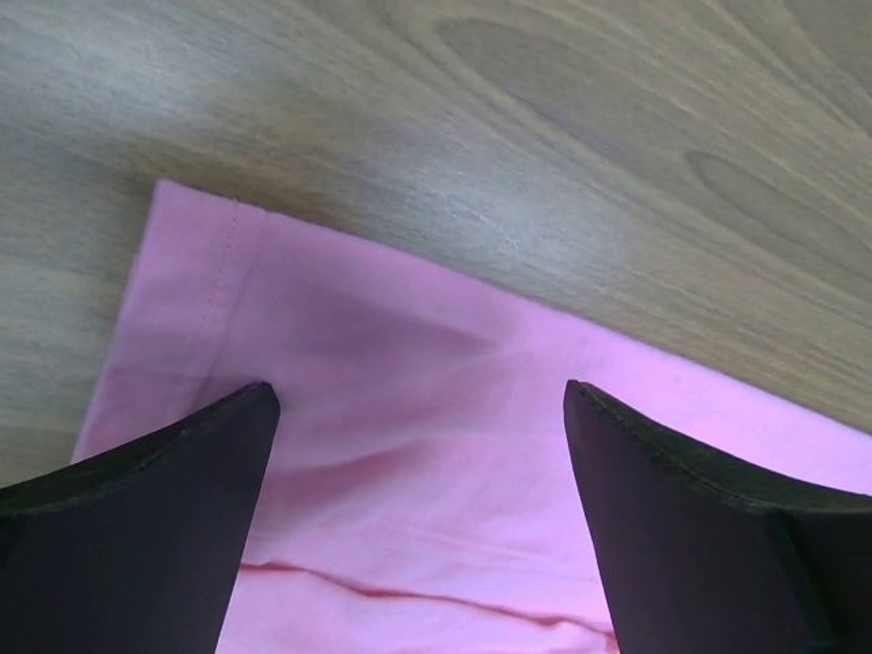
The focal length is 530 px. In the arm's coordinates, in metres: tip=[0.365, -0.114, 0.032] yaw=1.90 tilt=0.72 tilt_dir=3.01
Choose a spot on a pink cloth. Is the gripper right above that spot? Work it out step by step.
Pink cloth: pixel (418, 527)
Where the gripper would land: (400, 373)
Offset right in the image ≈ 0.007 m
Offset up in the image ≈ -0.058 m
Image right, in the arm's axes = (cos(yaw), sin(yaw)) = (cos(1.90), sin(1.90)) = (-0.323, 0.946)
Image up, in the arm's axes = (-sin(yaw), cos(yaw)) = (-0.946, -0.323)
Move = offset right · image right + offset up · image up = 0.007 · (-0.323, 0.946) + (-0.058) · (-0.946, -0.323) = (0.053, 0.025) m
New position = tip + move = (0.365, -0.114) + (0.053, 0.025) = (0.418, -0.089) m
Length of the move = √(0.053² + 0.025²) = 0.059 m
Lined up (within 0.02 m)? 0.059 ≥ 0.02, so no
